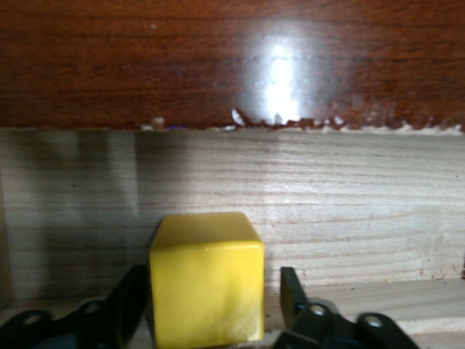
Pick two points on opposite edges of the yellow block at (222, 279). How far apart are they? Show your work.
Actual span: about 4.9 cm
Edges: (152, 283), (263, 278)
Span in the image = sqrt((263 - 152)^2 + (283 - 278)^2) = 111 px
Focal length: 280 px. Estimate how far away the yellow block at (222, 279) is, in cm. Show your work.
Depth = focal length * actual span / span in the image = 280 * 4.9 / 111 = 12.4 cm
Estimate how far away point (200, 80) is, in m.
0.074
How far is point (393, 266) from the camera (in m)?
0.190
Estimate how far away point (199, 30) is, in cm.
7.2
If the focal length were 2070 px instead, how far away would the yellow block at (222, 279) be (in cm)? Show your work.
Depth = focal length * actual span / span in the image = 2070 * 4.9 / 111 = 91.4 cm
